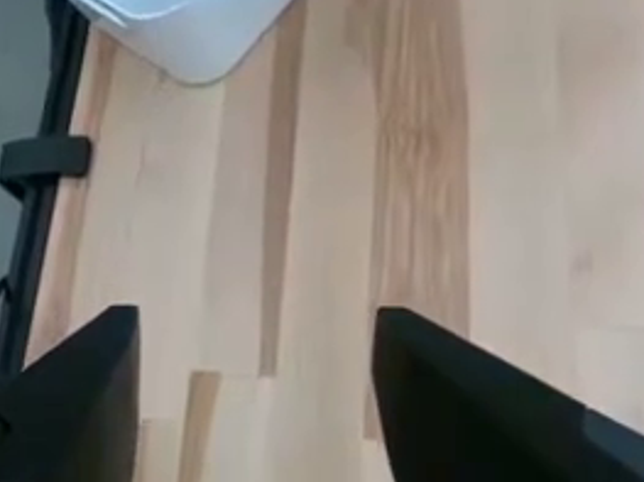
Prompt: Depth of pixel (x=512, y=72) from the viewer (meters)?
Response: 0.428 meters.

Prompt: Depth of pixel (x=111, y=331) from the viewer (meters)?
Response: 0.093 meters.

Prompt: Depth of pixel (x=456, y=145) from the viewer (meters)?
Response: 0.419 meters.

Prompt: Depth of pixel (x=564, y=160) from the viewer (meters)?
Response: 0.406 meters.

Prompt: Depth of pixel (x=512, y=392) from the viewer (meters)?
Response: 0.083 meters.

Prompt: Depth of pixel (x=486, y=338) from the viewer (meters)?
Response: 0.383 meters.

